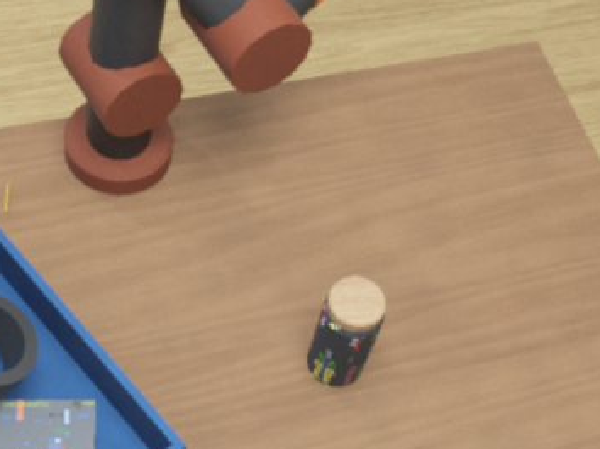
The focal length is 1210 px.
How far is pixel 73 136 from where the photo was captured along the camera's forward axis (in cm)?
135.0

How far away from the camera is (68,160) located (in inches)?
53.21

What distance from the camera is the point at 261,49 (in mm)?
1140

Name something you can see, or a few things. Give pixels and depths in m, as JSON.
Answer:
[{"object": "jar", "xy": [346, 331], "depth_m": 1.166}, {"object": "box", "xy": [34, 441], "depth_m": 1.138}]

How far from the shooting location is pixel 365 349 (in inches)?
47.16

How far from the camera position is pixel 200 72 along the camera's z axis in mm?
2651

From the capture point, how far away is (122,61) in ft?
3.970

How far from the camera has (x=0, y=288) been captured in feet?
4.166

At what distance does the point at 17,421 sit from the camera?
1147 mm
